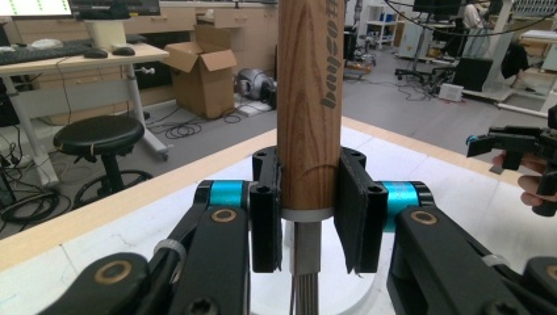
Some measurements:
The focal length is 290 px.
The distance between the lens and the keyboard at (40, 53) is 1.29 metres.
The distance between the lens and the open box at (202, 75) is 2.15 metres.
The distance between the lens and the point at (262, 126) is 2.25 metres.
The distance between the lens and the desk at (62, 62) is 1.23 metres.
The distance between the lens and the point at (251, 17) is 2.87 metres.
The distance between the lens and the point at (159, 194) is 0.46 metres.
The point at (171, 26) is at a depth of 2.49 metres.
